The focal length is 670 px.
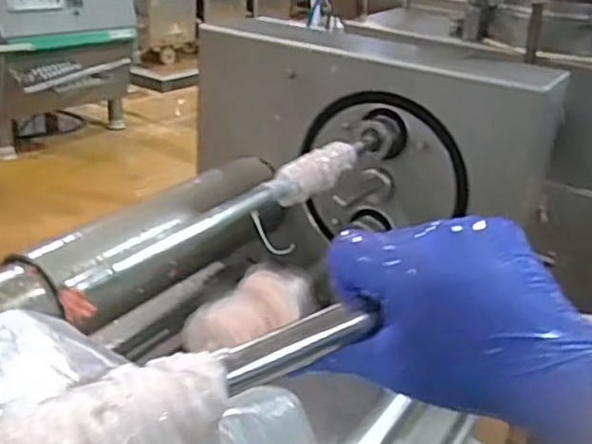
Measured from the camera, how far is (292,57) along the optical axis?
3.208 feet

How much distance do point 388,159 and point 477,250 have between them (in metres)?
0.665

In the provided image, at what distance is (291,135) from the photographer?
1016 millimetres

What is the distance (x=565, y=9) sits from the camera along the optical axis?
160.3 centimetres

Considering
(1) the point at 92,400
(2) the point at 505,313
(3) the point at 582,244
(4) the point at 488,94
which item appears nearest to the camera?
(1) the point at 92,400

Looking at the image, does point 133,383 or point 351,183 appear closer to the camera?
point 133,383

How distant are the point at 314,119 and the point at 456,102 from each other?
0.215 metres

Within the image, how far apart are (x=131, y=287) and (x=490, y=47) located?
130.5cm

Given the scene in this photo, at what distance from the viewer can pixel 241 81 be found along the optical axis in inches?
41.04

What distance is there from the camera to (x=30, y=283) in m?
0.711

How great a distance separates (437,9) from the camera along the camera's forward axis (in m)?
2.301

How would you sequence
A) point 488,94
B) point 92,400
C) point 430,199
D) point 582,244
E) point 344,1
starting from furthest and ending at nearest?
point 344,1 → point 582,244 → point 430,199 → point 488,94 → point 92,400

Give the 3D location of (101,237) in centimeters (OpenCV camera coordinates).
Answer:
(-23.4, 1.9, 80.2)

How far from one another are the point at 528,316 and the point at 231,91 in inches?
32.99

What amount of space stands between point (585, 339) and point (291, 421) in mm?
265

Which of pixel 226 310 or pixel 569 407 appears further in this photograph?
pixel 226 310

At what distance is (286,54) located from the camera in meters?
0.981

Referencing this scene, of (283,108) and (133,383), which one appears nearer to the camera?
(133,383)

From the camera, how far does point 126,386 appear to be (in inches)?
10.05

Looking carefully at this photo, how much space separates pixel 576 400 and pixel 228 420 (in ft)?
0.798

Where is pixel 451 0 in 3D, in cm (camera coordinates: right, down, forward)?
(52.7, -75.4, 228.8)

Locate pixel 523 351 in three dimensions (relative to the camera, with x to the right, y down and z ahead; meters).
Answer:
(0.096, 0.054, 0.284)

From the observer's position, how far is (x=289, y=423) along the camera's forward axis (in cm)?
49.9
